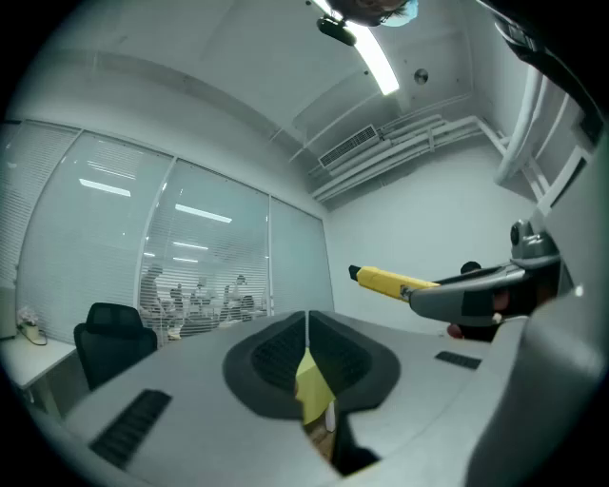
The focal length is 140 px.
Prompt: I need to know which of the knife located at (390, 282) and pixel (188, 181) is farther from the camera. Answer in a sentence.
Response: Pixel (188, 181) is farther.

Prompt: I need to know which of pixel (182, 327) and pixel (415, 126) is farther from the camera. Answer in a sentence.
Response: Pixel (415, 126) is farther.

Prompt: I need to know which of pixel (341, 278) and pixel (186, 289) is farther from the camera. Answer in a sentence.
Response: Pixel (341, 278) is farther.

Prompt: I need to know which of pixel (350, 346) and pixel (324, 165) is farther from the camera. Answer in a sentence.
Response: Pixel (324, 165) is farther.

